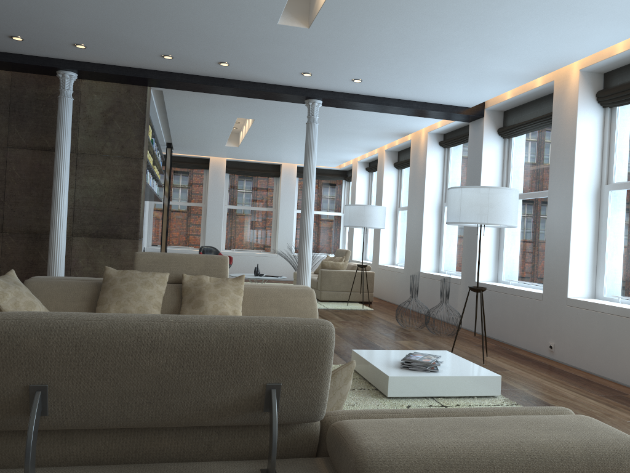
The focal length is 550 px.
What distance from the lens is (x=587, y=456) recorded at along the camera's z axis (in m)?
1.26

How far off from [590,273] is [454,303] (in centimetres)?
248

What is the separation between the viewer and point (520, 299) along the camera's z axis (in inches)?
249

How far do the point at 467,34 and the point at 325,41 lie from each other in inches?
51.2

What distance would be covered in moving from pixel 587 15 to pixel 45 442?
4641 millimetres

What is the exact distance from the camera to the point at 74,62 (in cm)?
619

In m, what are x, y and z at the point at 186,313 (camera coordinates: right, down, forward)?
(-1.01, 0.60, 4.30)

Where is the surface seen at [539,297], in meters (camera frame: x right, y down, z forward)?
(2.47, 0.67, 6.00)

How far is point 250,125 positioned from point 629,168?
5.96m

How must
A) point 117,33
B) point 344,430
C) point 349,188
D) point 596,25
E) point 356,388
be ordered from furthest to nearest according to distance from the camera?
point 349,188, point 117,33, point 596,25, point 356,388, point 344,430

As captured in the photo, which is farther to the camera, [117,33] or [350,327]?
[350,327]

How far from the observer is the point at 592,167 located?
5.61m

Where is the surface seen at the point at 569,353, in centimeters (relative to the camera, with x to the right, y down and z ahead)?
(256, 117, 548)

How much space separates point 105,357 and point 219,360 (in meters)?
0.24

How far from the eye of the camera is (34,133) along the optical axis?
6491 millimetres

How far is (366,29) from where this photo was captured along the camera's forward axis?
4.81 meters

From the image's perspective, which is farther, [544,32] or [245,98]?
[245,98]

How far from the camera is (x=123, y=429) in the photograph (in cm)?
128

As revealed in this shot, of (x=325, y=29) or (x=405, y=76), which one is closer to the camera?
(x=325, y=29)

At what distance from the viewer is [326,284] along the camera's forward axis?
31.7 feet

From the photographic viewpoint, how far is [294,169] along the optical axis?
14104 millimetres

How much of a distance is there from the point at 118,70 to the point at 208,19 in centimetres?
203

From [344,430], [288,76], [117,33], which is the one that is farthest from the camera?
[288,76]
